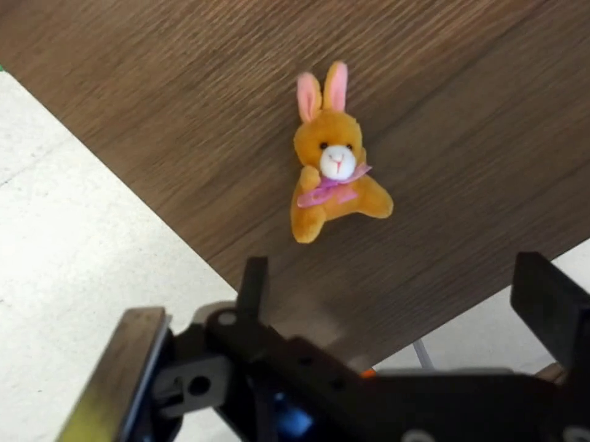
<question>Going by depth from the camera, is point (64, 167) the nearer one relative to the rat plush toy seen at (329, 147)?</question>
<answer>No</answer>
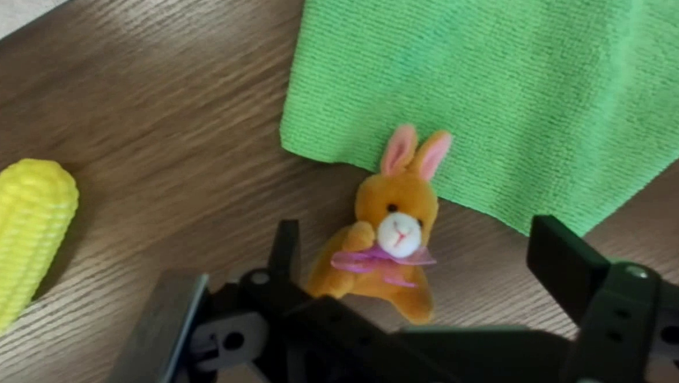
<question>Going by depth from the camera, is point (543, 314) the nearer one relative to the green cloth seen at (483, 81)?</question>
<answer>No</answer>
